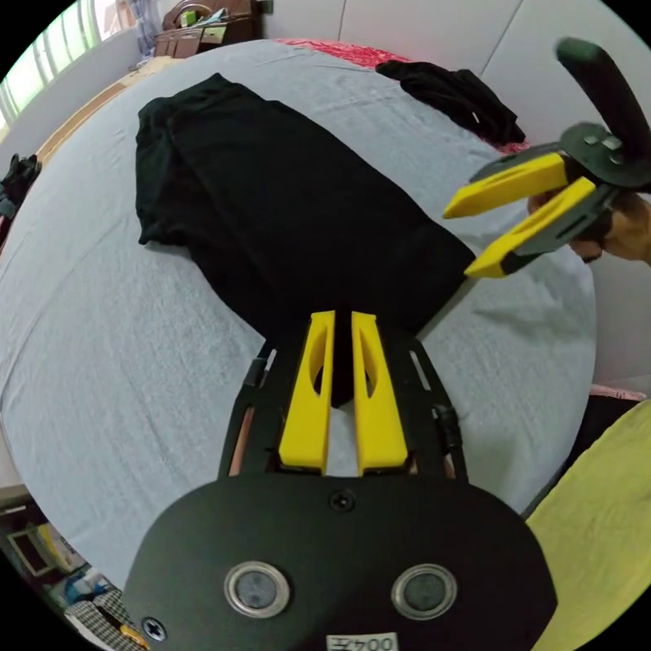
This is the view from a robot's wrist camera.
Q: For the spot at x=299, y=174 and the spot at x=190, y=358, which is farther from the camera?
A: The spot at x=299, y=174
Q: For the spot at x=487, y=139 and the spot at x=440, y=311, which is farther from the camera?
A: The spot at x=487, y=139
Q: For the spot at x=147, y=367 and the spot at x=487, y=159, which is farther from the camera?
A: The spot at x=487, y=159
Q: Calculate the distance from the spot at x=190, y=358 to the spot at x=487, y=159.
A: Approx. 51.1 centimetres
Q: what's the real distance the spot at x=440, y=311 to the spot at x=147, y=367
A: Approx. 28.5 centimetres
